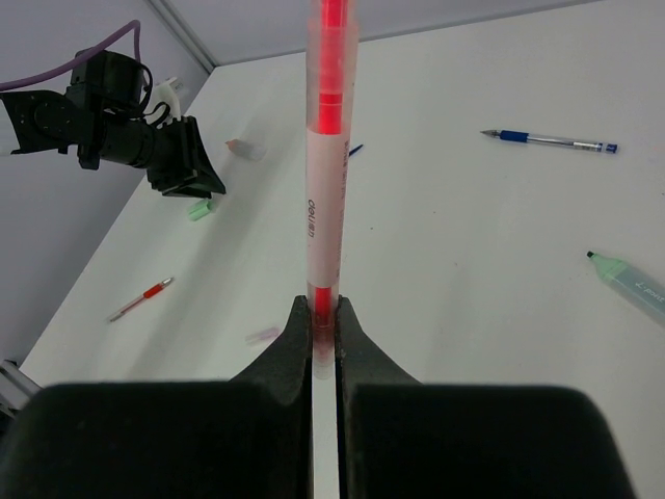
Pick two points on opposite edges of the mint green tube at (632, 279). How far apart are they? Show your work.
Physical size ≈ 2.3 cm
Endpoints: (622, 294), (640, 271)
Size in pixels = sqrt((640 - 622)^2 + (294 - 271)^2) = 29 px
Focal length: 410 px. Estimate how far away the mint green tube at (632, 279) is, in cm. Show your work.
Depth = focal length * physical size / size in pixels = 410 * 2.3 / 29 = 32.5 cm
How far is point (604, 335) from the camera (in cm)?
32.2
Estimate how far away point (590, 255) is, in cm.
35.2
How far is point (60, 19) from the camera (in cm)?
69.4
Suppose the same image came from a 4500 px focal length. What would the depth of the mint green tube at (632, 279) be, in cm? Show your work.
Depth = focal length * physical size / size in pixels = 4500 * 2.3 / 29 = 356.9 cm
